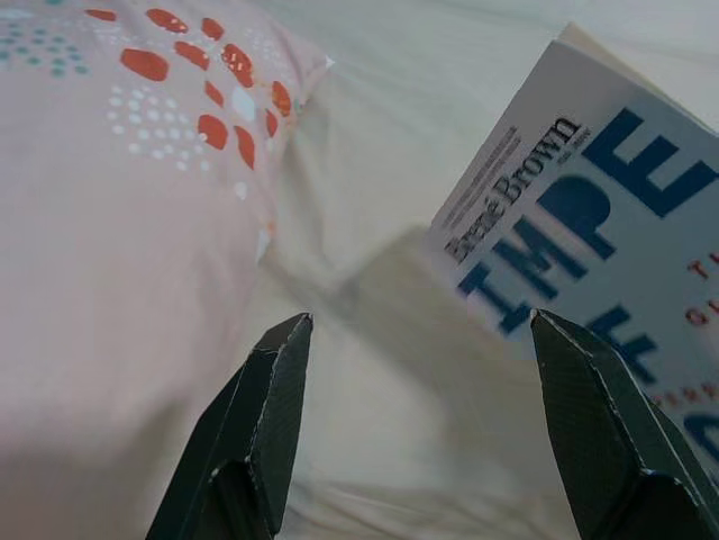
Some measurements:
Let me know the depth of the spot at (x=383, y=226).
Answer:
Its depth is about 43.8 centimeters.
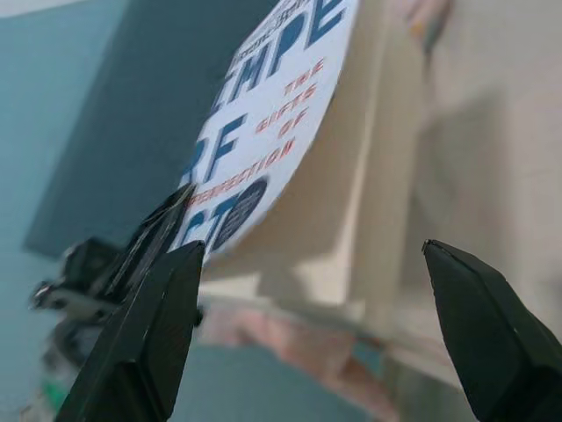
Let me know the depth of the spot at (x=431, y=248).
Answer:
Its depth is about 10.8 centimeters.
